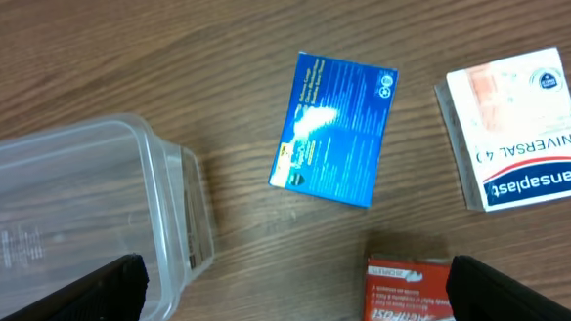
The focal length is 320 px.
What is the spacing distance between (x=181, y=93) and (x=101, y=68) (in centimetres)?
9.1

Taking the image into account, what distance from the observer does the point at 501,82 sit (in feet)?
0.754

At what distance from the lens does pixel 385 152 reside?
0.272 metres

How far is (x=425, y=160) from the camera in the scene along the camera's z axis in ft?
0.875

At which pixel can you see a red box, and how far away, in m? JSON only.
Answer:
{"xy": [408, 295], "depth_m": 0.229}

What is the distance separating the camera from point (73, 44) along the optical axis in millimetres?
325

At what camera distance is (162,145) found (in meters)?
0.211

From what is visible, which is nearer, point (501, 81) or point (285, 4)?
point (501, 81)

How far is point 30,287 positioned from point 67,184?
104mm

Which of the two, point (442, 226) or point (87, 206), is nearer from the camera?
point (442, 226)

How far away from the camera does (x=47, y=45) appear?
12.97 inches

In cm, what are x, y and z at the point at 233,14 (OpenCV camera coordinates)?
(-5.0, -14.1, 30.3)

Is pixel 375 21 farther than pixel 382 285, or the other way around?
pixel 375 21

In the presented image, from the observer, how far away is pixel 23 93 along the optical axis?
32.8cm

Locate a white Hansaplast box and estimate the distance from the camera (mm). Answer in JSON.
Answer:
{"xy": [514, 129], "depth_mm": 225}

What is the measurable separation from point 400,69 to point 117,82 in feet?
0.884

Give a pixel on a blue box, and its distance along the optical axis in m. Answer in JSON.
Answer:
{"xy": [333, 129], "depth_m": 0.249}

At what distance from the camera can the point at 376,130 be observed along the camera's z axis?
0.804 feet

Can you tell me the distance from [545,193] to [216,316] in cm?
27.6

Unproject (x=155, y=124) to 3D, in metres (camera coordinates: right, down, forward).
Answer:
(-0.124, -0.035, 0.305)
